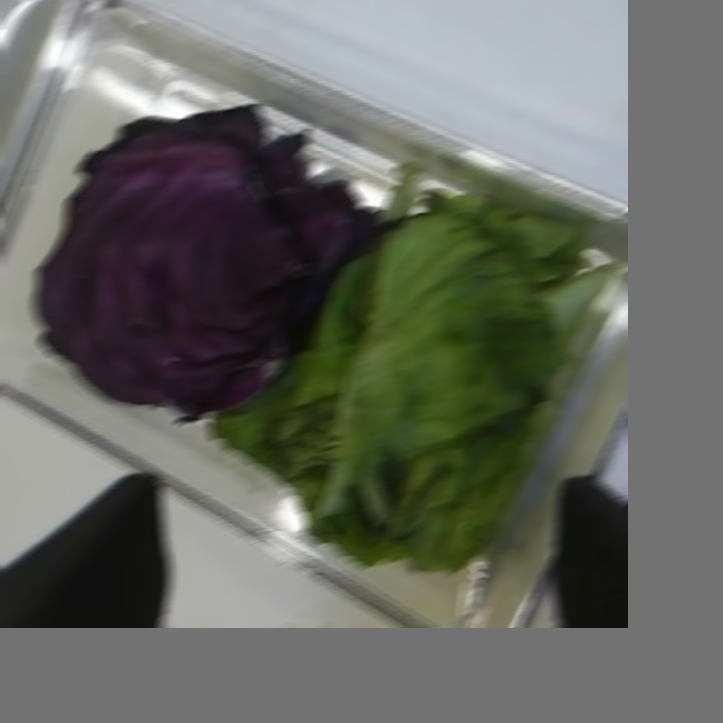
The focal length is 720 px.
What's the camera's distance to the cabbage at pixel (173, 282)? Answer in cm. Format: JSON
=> {"estimate_cm": 22.6}
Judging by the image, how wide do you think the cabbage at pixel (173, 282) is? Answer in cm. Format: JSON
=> {"estimate_cm": 9.4}
